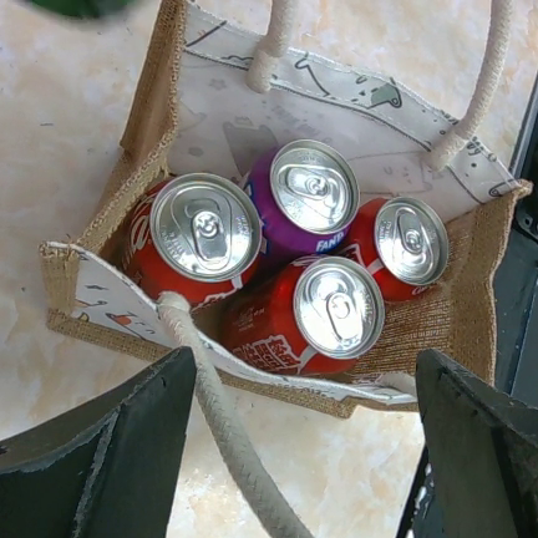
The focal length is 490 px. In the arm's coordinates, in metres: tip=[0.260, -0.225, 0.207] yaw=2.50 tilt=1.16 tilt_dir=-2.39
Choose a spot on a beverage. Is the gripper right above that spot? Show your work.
Beverage: pixel (192, 245)
Spot straight below the gripper: (199, 396)
Error right in the image: about -0.026 m
Error up in the image: about 0.062 m
Image right, in the arm's axes = (cos(yaw), sin(yaw)) = (cos(2.50), sin(2.50)) = (-0.801, 0.598)
Image up, in the arm's axes = (-sin(yaw), cos(yaw)) = (-0.598, -0.801)
Move = error right * image right + error up * image up = -0.026 * (-0.801, 0.598) + 0.062 * (-0.598, -0.801) = (-0.016, -0.065) m
Target = tip + move = (0.260, -0.225) + (-0.016, -0.065) = (0.244, -0.290) m
Length of the move = sqrt((-0.016)^2 + (-0.065)^2) = 0.067 m
Lined up (within 0.02 m)? 0.067 >= 0.02, so no
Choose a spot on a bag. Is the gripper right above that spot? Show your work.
Bag: pixel (194, 121)
Spot straight below the gripper: (199, 396)
Error right in the image: about -0.025 m
Error up in the image: about 0.151 m
Image right, in the arm's axes = (cos(yaw), sin(yaw)) = (cos(2.50), sin(2.50)) = (-0.801, 0.598)
Image up, in the arm's axes = (-sin(yaw), cos(yaw)) = (-0.598, -0.801)
Move = error right * image right + error up * image up = -0.025 * (-0.801, 0.598) + 0.151 * (-0.598, -0.801) = (-0.070, -0.136) m
Target = tip + move = (0.260, -0.225) + (-0.070, -0.136) = (0.190, -0.361) m
Length of the move = sqrt((-0.070)^2 + (-0.136)^2) = 0.153 m
Lined up (within 0.02 m)? 0.153 >= 0.02, so no
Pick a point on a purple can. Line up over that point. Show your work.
Purple can: pixel (300, 186)
Spot straight below the gripper: (199, 396)
Error right in the image: about 0.028 m
Error up in the image: about 0.102 m
Image right, in the arm's axes = (cos(yaw), sin(yaw)) = (cos(2.50), sin(2.50)) = (-0.801, 0.598)
Image up, in the arm's axes = (-sin(yaw), cos(yaw)) = (-0.598, -0.801)
Move = error right * image right + error up * image up = 0.028 * (-0.801, 0.598) + 0.102 * (-0.598, -0.801) = (-0.083, -0.065) m
Target = tip + move = (0.260, -0.225) + (-0.083, -0.065) = (0.177, -0.290) m
Length of the move = sqrt((-0.083)^2 + (-0.065)^2) = 0.105 m
Lined up to begin with (within 0.02 m)? 0.105 >= 0.02, so no
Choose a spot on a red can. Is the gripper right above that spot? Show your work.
Red can: pixel (397, 237)
Spot straight below the gripper: (199, 396)
Error right in the image: about 0.089 m
Error up in the image: about 0.084 m
Image right, in the arm's axes = (cos(yaw), sin(yaw)) = (cos(2.50), sin(2.50)) = (-0.801, 0.598)
Image up, in the arm's axes = (-sin(yaw), cos(yaw)) = (-0.598, -0.801)
Move = error right * image right + error up * image up = 0.089 * (-0.801, 0.598) + 0.084 * (-0.598, -0.801) = (-0.122, -0.014) m
Target = tip + move = (0.260, -0.225) + (-0.122, -0.014) = (0.138, -0.239) m
Length of the move = sqrt((-0.122)^2 + (-0.014)^2) = 0.123 m
Lined up (within 0.02 m)? 0.123 >= 0.02, so no
